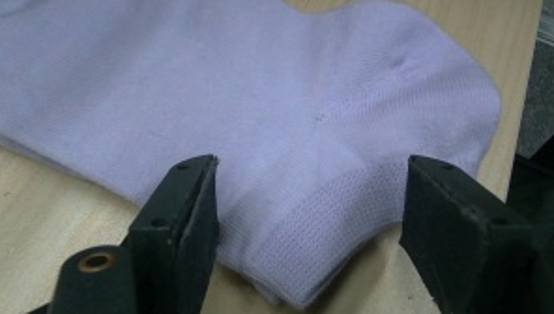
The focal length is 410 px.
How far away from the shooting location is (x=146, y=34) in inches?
5.12

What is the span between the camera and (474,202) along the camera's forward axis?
0.072m

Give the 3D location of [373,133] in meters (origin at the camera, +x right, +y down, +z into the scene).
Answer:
(0.027, -0.007, 0.113)

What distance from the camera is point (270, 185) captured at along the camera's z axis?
0.359ft

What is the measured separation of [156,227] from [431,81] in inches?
3.84

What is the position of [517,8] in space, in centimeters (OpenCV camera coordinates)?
(9.8, -6.1, 16.3)

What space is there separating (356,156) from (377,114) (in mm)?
26

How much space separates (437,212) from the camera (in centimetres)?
8.1

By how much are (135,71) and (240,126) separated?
37 millimetres

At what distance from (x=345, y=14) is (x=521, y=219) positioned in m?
0.095

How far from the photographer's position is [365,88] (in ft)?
0.410

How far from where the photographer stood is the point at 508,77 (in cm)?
14.7

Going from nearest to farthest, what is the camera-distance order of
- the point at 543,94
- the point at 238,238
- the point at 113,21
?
the point at 238,238 < the point at 113,21 < the point at 543,94

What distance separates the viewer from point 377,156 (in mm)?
100

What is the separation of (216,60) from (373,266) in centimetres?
7.8

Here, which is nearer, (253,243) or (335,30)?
(253,243)

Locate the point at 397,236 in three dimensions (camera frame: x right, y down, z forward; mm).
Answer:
(35, 23, 117)

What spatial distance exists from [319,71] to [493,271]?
8.0 centimetres

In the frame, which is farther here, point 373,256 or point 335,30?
point 335,30

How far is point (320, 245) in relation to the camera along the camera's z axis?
10.3 cm

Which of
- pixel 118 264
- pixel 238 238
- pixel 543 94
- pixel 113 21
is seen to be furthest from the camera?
pixel 543 94

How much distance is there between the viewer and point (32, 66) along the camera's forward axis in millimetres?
120

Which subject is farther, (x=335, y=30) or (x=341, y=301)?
(x=335, y=30)
